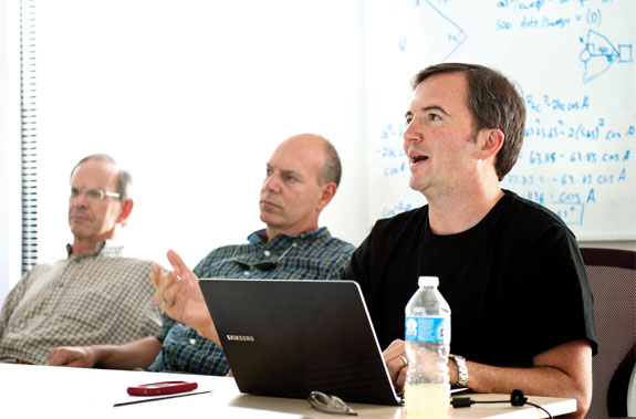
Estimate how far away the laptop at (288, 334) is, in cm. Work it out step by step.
Opposite edges: (199, 281), (400, 402)
True size ≈ 30.3 cm
Size in the image = √((400 - 199)² + (402 - 281)²) = 235 px
Focal length ≈ 1680 px
Distance = focal length × true size / size in the image = 1680 × 30.3 / 235 = 216.6 cm
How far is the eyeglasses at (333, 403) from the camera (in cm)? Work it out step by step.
Opposite edges: (308, 399), (358, 414)
True size ≈ 6.6 cm
Size in the image = √((358 - 308)² + (414 - 399)²) = 52 px
Distance = focal length × true size / size in the image = 1680 × 6.6 / 52 = 213.2 cm
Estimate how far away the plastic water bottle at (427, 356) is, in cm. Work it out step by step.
Opposite edges: (427, 276), (426, 417)
True size ≈ 17.9 cm
Size in the image = √((427 - 426)² + (417 - 276)²) = 141 px
Distance = focal length × true size / size in the image = 1680 × 17.9 / 141 = 213.3 cm
